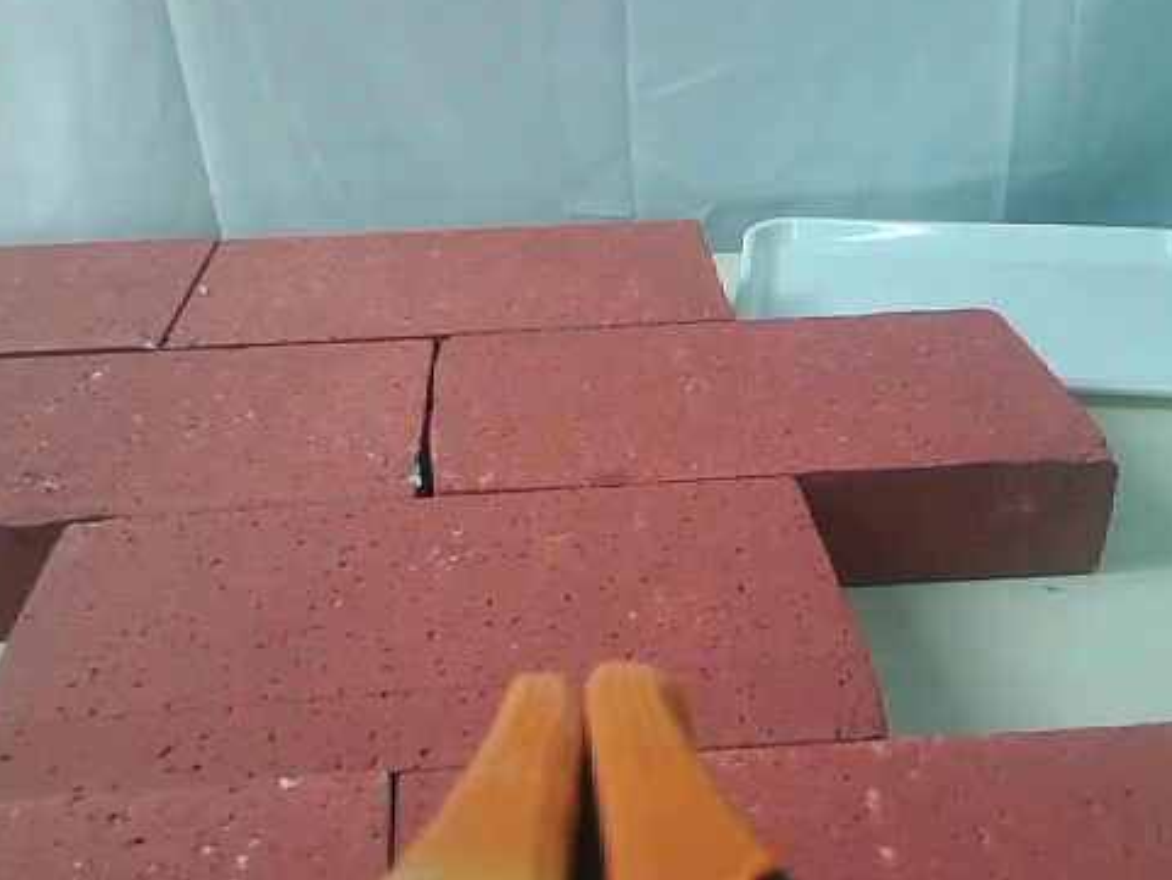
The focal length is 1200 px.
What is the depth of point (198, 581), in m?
0.360
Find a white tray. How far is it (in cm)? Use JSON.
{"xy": [1131, 310], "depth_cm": 61.8}
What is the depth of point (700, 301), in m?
0.523
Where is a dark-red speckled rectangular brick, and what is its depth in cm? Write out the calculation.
Position in the image: (337, 637)
Edges: (1, 662), (845, 604)
Apparent size = sqrt((845 - 1)^2 + (662 - 604)^2) = 846 px
Real size: about 23.4 cm
Distance from the camera = focal length * real size / apparent size = 1200 * 23.4 / 846 = 33.2 cm
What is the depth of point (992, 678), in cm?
38.9
